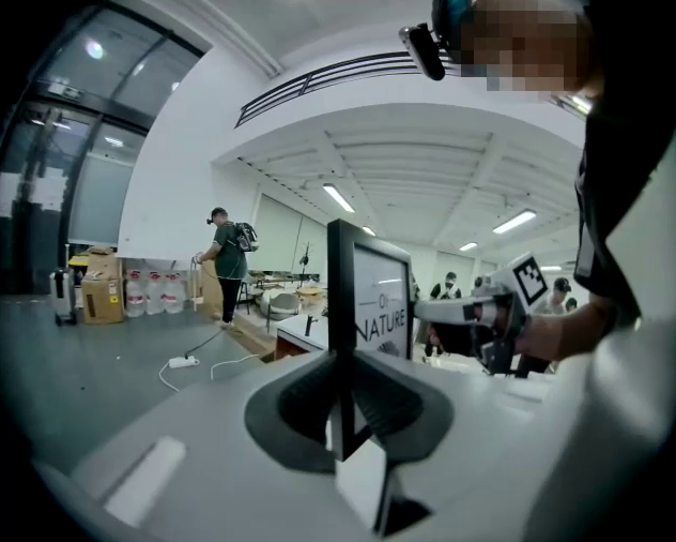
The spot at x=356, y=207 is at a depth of 3.97 meters.
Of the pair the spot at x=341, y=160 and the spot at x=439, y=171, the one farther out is the spot at x=341, y=160.
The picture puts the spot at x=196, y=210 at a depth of 2.11 meters.
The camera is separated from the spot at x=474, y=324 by 0.16 meters.
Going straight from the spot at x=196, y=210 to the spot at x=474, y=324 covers 3.37 meters.
